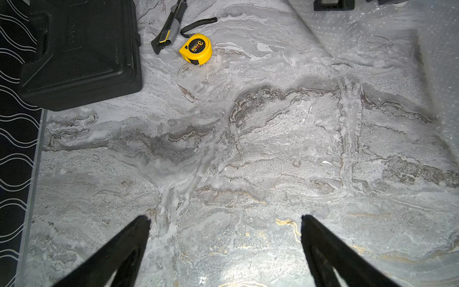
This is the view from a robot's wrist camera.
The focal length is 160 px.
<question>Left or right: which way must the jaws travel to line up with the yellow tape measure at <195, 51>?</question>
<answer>Left</answer>
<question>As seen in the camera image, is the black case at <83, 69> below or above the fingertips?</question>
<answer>Above</answer>
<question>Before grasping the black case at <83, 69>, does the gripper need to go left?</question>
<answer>Yes</answer>
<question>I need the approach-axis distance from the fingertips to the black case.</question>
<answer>9.5 inches</answer>
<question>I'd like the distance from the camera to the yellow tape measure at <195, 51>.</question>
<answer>12.8 inches</answer>
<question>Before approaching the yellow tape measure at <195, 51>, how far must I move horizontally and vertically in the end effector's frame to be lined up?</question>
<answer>Left by 2.5 inches; up by 3.4 inches</answer>
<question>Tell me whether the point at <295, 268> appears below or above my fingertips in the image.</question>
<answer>Below</answer>
